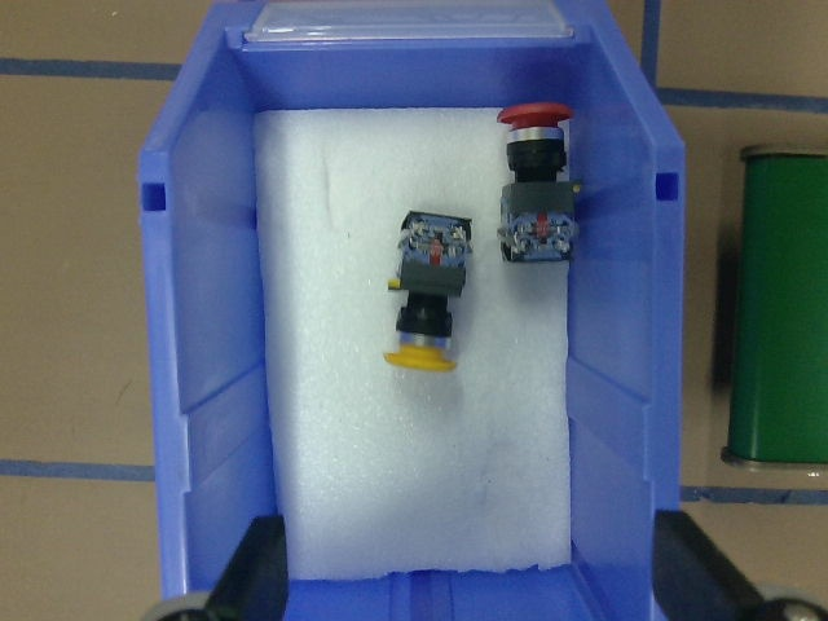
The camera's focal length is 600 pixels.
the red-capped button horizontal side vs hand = Right.
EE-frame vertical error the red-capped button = 14 cm up.
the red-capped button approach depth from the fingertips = 16 cm.
